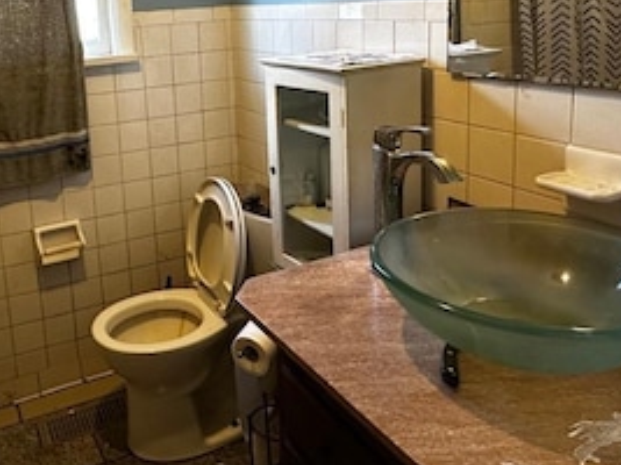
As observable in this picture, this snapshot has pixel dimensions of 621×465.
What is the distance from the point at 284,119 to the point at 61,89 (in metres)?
0.79

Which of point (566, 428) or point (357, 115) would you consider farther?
point (357, 115)

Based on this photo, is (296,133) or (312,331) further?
(296,133)

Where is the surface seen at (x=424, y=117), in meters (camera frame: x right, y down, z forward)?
(0.26, -0.29, 1.53)

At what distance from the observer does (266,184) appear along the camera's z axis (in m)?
2.24

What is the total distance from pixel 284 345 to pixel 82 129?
124cm

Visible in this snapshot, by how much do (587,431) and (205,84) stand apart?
65.5 inches

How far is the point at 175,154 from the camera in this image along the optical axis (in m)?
2.21

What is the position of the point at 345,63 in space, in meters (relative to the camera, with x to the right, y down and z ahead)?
(0.08, -0.41, 1.42)

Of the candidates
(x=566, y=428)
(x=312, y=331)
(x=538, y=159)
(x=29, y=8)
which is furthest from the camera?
(x=29, y=8)

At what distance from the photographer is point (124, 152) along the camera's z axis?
210cm

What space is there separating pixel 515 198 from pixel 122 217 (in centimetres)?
137

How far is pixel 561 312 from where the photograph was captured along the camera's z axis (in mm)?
1194

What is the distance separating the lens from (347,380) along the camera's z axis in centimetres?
99

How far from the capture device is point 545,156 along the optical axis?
131 cm

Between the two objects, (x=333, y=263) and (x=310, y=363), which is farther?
(x=333, y=263)

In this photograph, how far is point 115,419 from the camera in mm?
2093

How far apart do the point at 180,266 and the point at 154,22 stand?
971mm

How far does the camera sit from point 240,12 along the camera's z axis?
2125mm

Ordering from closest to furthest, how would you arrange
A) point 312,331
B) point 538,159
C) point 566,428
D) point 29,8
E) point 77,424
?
point 566,428 → point 312,331 → point 538,159 → point 29,8 → point 77,424

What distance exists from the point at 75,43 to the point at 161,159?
22.3 inches

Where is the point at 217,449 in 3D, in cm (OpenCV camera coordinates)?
(-32, 66, 200)

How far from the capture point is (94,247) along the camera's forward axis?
2150 millimetres
